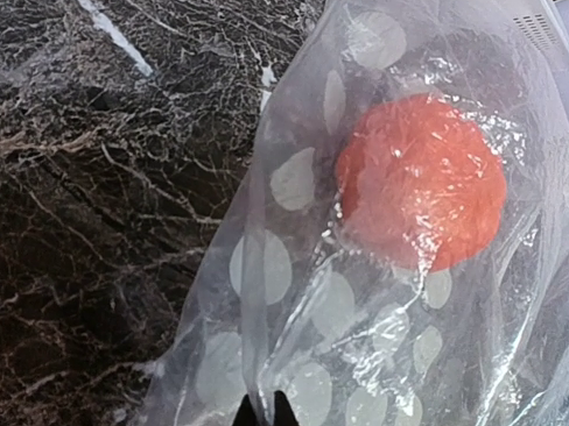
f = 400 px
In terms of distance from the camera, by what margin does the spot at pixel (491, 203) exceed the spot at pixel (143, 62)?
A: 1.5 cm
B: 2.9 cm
B
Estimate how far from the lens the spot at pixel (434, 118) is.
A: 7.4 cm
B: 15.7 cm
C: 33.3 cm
B
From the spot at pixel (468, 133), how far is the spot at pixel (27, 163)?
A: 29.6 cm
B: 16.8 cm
B
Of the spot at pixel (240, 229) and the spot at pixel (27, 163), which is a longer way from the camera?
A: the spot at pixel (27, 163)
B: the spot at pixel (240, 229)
B
